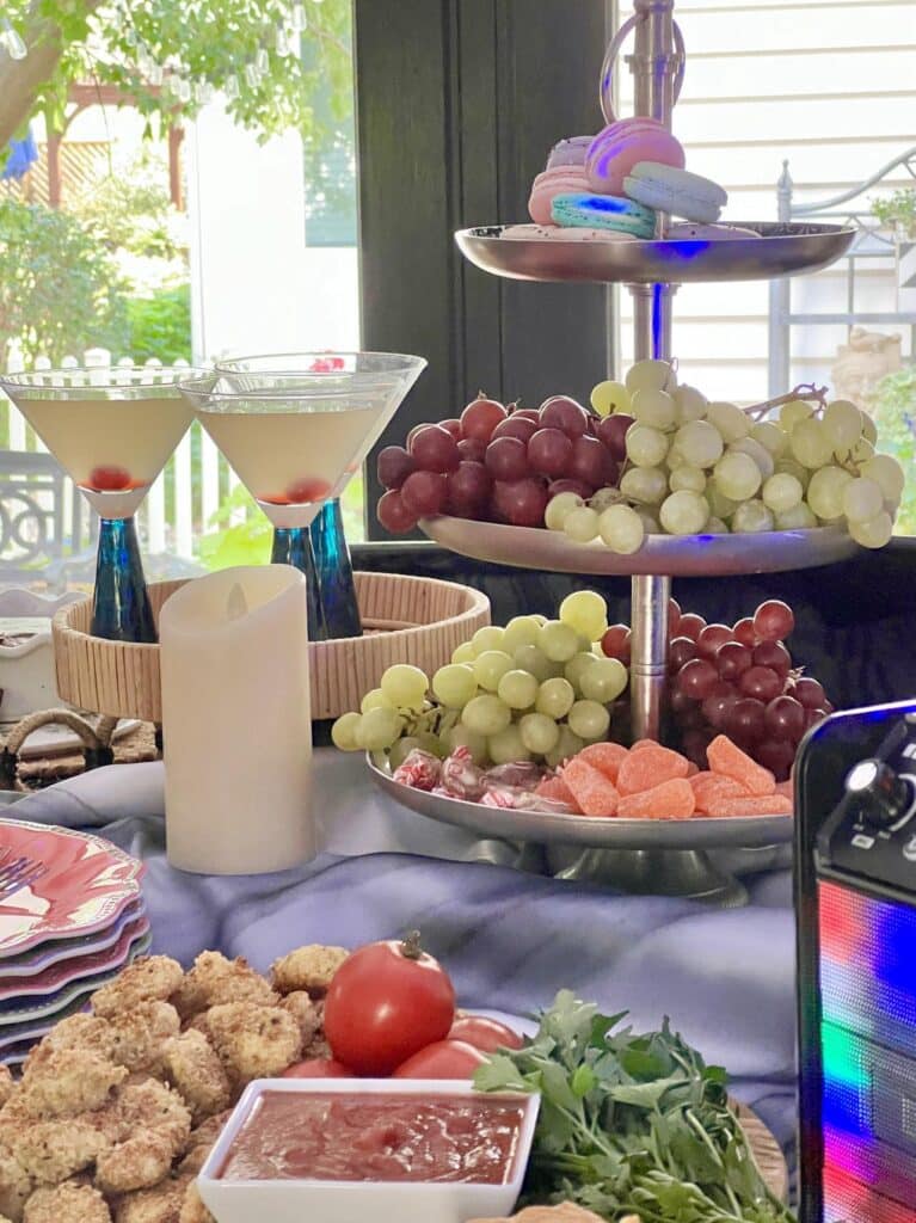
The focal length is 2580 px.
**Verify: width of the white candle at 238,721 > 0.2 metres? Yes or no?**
No.

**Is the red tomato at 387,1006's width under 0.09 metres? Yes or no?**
Yes.

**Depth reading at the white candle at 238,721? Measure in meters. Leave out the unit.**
1.45

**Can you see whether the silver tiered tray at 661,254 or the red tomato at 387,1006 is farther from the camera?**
silver tiered tray

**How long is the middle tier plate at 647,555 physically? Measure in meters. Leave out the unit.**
0.24

